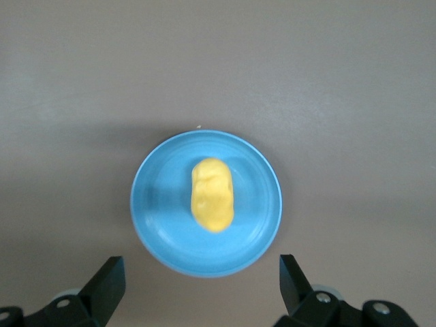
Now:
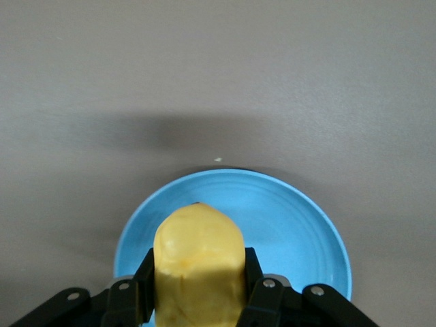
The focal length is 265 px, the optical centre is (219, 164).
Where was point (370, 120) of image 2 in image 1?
[294, 101]
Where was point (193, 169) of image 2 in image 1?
[182, 133]
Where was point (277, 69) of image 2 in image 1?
[236, 67]
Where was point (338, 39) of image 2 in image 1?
[273, 50]
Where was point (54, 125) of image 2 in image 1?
[87, 103]
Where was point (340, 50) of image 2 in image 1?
[275, 56]
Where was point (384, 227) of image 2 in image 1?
[305, 170]
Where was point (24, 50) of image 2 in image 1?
[68, 52]
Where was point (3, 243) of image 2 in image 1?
[47, 187]
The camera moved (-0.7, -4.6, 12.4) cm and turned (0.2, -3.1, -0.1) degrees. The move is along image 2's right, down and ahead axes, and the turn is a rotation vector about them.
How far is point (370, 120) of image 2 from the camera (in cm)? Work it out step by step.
In image 1: (294, 101)
Lens distortion: small
Corrected for the turn = (294, 101) rotated by (-0.2, 3.1, 0.1) degrees = (310, 101)
Disparity in x = 310 - 370 = -60 px
Pixels from centre = 310 - 219 = 91 px
Depth = (focal length * move right - pixels from centre * move ahead) / disparity = (265 * (-0.7) - 91 * 12.4) / (-60) = (-185.5 - 1128.4) / (-60) = -1313.9 / (-60) = 21.9 cm
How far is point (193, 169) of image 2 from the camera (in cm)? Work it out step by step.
In image 1: (182, 133)
Lens distortion: small
Corrected for the turn = (182, 133) rotated by (-0.2, 3.1, 0.1) degrees = (197, 134)
Disparity in y = 134 - 169 = -35 px
Pixels from centre = 134 - 164 = -30 px
Depth = (focal length * move down - pixels from centre * move ahead) / disparity = (265 * (-4.6) - (-30) * 12.4) / (-35) = (-1219 - (-372)) / (-35) = -847 / (-35) = 24.2 cm
